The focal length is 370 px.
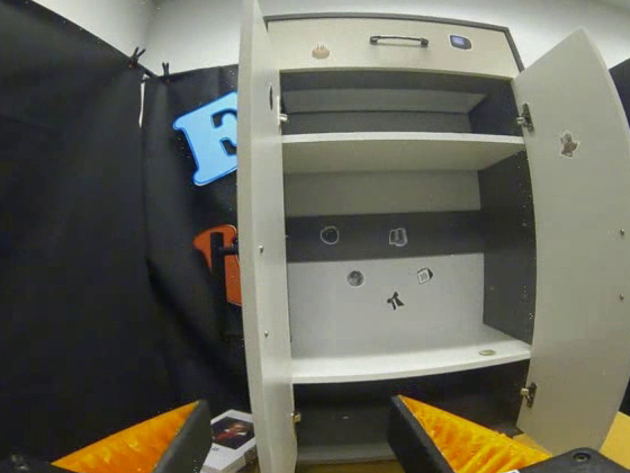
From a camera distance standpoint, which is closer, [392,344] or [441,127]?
[392,344]

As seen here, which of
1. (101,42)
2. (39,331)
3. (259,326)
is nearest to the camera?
(259,326)

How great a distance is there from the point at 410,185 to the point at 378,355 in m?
0.434

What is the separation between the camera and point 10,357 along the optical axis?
0.528 meters

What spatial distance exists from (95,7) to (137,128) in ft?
2.493

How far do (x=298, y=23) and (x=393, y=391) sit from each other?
3.049ft

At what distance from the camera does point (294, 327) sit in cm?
81.2

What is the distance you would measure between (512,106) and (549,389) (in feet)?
1.933

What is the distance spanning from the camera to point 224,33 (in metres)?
1.396

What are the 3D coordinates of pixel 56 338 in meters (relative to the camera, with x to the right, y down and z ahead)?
(-0.615, 0.271, 0.674)

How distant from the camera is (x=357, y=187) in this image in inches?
32.04

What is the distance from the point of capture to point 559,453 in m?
0.391

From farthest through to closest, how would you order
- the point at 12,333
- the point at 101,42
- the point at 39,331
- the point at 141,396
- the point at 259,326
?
1. the point at 141,396
2. the point at 101,42
3. the point at 39,331
4. the point at 12,333
5. the point at 259,326

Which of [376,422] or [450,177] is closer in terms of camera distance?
[376,422]

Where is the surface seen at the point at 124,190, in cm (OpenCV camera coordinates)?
(-56.9, -15.9, 97.7)

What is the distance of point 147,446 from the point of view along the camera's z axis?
9.8 cm

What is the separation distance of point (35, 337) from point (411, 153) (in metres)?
0.920

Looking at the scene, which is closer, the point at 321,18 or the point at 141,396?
the point at 321,18

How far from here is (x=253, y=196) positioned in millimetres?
323

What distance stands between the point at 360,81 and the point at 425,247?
0.441 metres

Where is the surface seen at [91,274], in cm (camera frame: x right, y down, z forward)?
(-58.6, 10.9, 82.3)

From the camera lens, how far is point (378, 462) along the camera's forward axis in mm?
656

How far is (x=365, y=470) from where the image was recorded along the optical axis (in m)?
0.627
